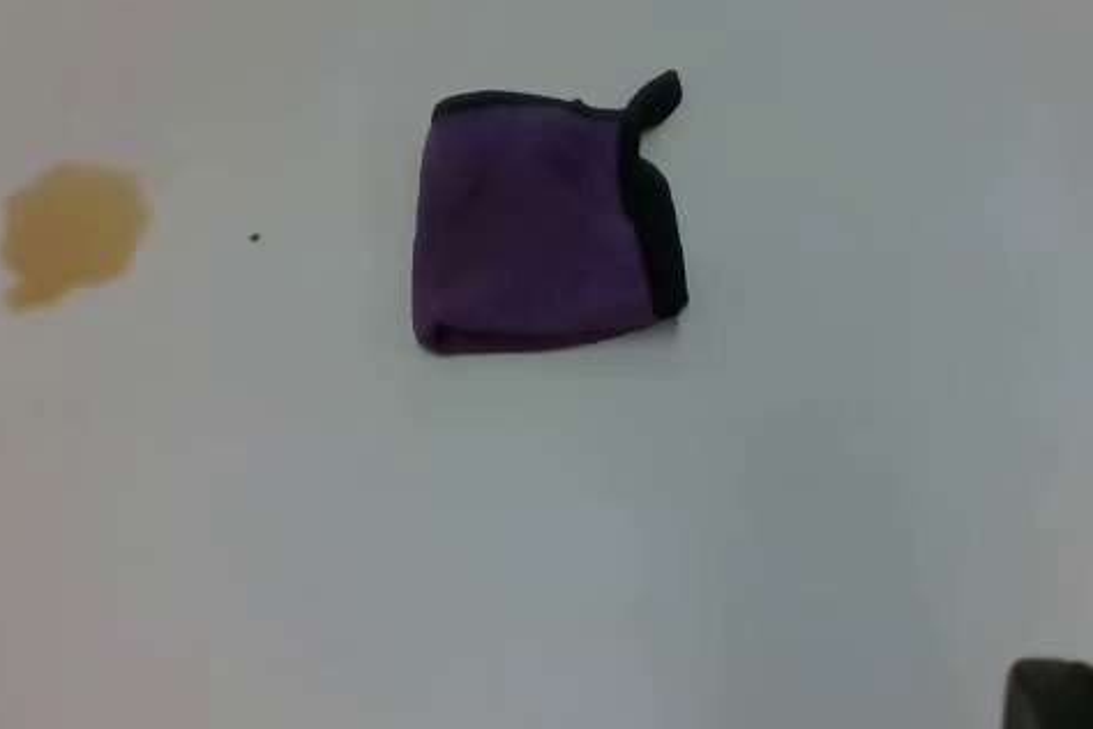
Of the two objects, the purple rag and the tea stain, the one with the shorter real length is the tea stain.
Taking the tea stain as reference, the purple rag appears on the right side in the photo.
